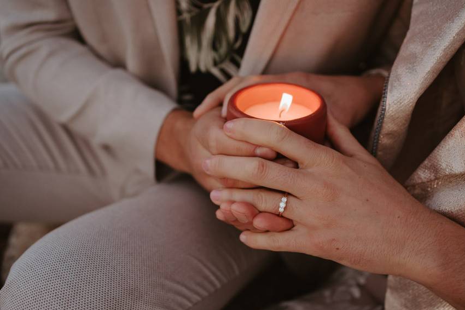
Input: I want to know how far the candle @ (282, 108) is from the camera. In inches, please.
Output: 14.9
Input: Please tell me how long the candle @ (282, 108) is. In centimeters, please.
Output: 7.3
